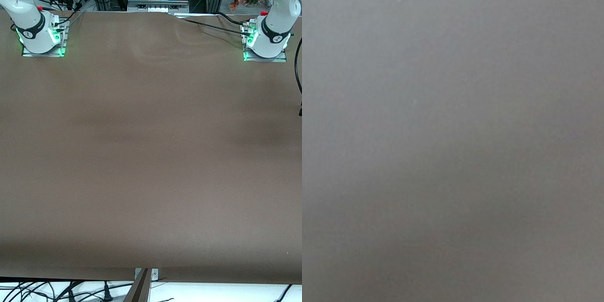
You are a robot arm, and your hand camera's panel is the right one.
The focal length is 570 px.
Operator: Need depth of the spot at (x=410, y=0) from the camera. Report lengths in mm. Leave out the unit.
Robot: 506
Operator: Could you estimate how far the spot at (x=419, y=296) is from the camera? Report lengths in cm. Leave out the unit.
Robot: 55.2
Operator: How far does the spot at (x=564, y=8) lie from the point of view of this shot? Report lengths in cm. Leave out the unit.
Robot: 52.5
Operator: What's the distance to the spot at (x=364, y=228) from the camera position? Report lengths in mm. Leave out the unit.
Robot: 534
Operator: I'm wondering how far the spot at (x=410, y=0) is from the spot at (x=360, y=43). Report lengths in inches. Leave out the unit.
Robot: 2.3
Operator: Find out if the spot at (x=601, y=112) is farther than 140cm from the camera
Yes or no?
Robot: No
